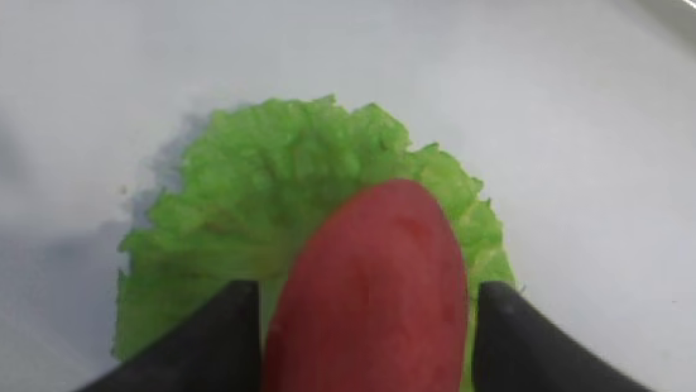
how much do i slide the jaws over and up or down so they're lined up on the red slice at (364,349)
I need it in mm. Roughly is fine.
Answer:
1 left, 0 down
